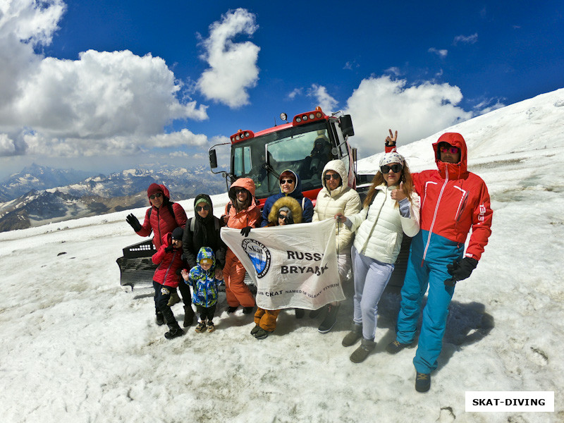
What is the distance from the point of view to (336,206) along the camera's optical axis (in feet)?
11.9

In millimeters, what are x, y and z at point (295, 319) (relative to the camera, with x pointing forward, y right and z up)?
(4352, 231, -1805)

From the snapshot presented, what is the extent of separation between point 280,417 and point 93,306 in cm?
453

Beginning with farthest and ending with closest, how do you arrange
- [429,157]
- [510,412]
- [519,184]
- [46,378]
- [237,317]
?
[429,157], [519,184], [237,317], [46,378], [510,412]

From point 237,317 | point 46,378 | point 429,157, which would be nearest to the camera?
point 46,378

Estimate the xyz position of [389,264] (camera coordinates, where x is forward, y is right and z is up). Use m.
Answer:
(3.15, 1.31, -0.65)

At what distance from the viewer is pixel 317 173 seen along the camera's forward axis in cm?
564

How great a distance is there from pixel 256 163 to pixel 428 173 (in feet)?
12.6

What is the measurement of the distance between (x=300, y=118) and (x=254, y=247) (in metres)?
3.34

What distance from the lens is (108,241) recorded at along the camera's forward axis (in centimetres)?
1111

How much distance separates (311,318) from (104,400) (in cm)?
289

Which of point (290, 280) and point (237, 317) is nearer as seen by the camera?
point (290, 280)

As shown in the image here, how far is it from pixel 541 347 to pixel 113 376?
5259mm

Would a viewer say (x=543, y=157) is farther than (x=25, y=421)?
Yes

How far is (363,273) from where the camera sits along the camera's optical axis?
3367mm

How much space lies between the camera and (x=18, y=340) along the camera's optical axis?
4.18 metres

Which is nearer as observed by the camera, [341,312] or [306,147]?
[341,312]

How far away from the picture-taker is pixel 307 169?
5.71m

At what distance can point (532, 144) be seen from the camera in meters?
35.2

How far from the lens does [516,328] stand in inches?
135

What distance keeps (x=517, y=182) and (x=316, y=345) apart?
11525 millimetres

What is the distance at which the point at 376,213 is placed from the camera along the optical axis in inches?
123

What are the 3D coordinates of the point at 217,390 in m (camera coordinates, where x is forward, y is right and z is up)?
(3.10, -0.77, -2.14)
